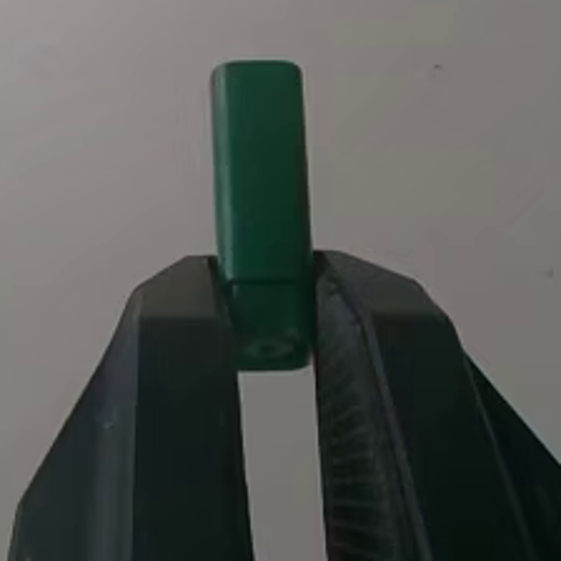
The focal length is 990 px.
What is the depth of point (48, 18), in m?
0.23
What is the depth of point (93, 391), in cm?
7.6
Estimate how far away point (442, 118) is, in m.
0.19
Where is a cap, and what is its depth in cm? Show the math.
Pixel: (261, 194)
Edge pixels: (254, 60), (269, 370)
Span in pixels = √((269 − 254)² + (370 − 60)²) = 310 px
Physical span ≈ 3.2 cm
Depth = focal length × physical span ÷ span in pixels = 990 × 3.2 ÷ 310 = 10.2 cm
